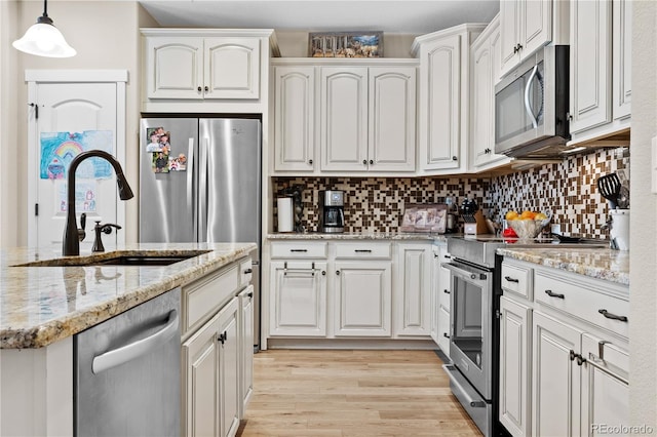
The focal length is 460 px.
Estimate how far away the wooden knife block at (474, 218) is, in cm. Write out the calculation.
Endpoints: (464, 199), (483, 234)
Actual size ≈ 31.3 cm
Size in pixels = sqrt((483 - 464)^2 + (234 - 199)^2) = 40 px
Depth = focal length * actual size / size in pixels = 460 * 31.3 / 40 = 359.9 cm
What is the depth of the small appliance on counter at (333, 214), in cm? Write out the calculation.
Endpoints: (331, 189), (332, 233)
Actual size ≈ 38.1 cm
Size in pixels = sqrt((332 - 331)^2 + (233 - 189)^2) = 44 px
Depth = focal length * actual size / size in pixels = 460 * 38.1 / 44 = 398.3 cm
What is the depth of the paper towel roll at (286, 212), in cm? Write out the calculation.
Endpoints: (285, 197), (285, 232)
Actual size ≈ 30.6 cm
Size in pixels = 232 - 197 = 35 px
Depth = focal length * actual size / size in pixels = 460 * 30.6 / 35 = 402.2 cm
